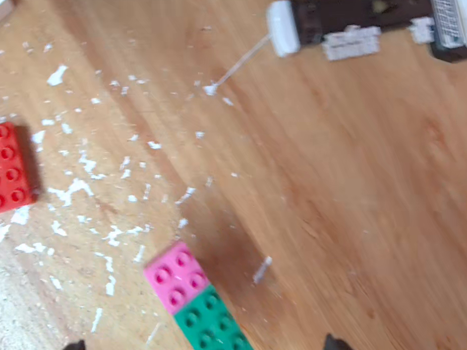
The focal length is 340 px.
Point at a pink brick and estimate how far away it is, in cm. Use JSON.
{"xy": [173, 274], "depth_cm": 21.6}
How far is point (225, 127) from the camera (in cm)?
33.4
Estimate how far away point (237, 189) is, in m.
0.33
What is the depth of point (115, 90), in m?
0.31
